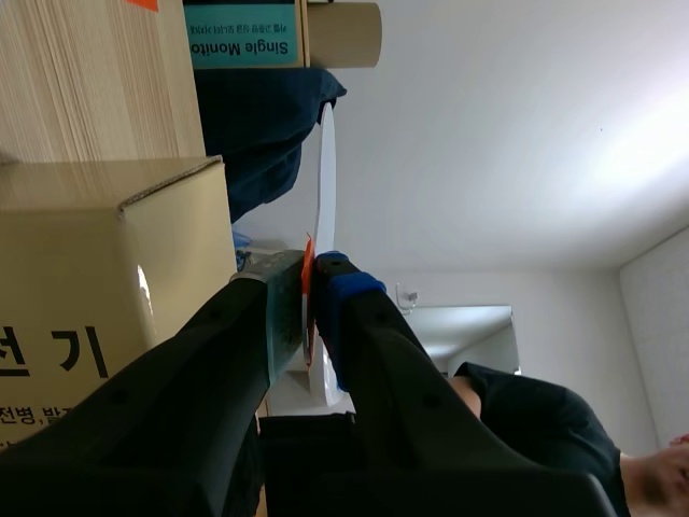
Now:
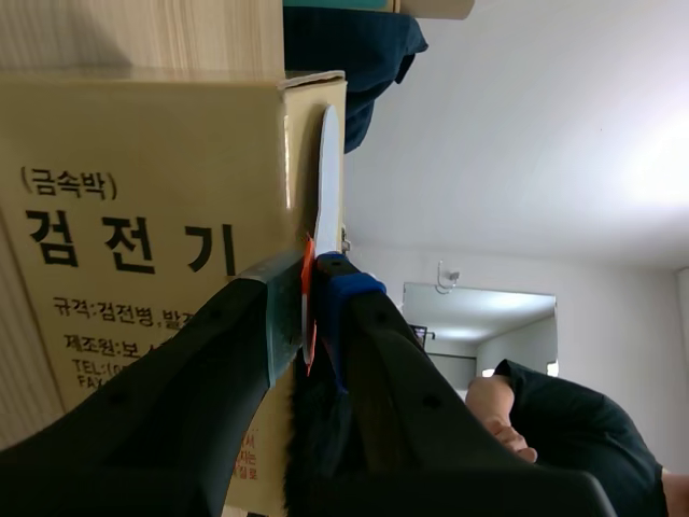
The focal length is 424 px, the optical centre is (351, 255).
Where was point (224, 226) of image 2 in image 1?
[87, 328]
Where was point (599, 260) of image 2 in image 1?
[546, 266]
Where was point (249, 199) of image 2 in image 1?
[106, 304]
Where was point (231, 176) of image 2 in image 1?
[86, 285]
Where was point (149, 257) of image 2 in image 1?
[21, 362]
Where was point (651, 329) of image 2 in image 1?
[602, 327]
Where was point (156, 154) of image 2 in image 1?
[14, 271]
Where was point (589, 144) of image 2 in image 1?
[519, 162]
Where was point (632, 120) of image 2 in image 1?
[554, 137]
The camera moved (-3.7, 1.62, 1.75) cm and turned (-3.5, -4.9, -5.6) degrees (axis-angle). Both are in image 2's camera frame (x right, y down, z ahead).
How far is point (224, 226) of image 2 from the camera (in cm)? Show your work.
Match in image 1: (87, 328)
Lens distortion: small
With the camera's turn undone = (87, 328) rotated by (3.5, 4.9, 5.6) degrees = (132, 276)
Disparity in x = 132 - 224 = -92 px
Pixels from centre = 132 - 351 = -219 px
Depth = (focal length · move right - pixels from centre · move ahead) / disparity = (424 · (-3.7) - (-219) · 1.75) / (-92) = (-1568.8 - (-383.25)) / (-92) = -1185.55 / (-92) = 12.9 cm
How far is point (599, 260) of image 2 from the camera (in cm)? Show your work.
Match in image 1: (546, 266)
Lens distortion: small
With the camera's turn undone = (546, 266) rotated by (3.5, 4.9, 5.6) degrees = (591, 262)
Disparity in x = 591 - 599 = -8 px, too small to triangulate
Depth by eye ≈ 225.5 cm
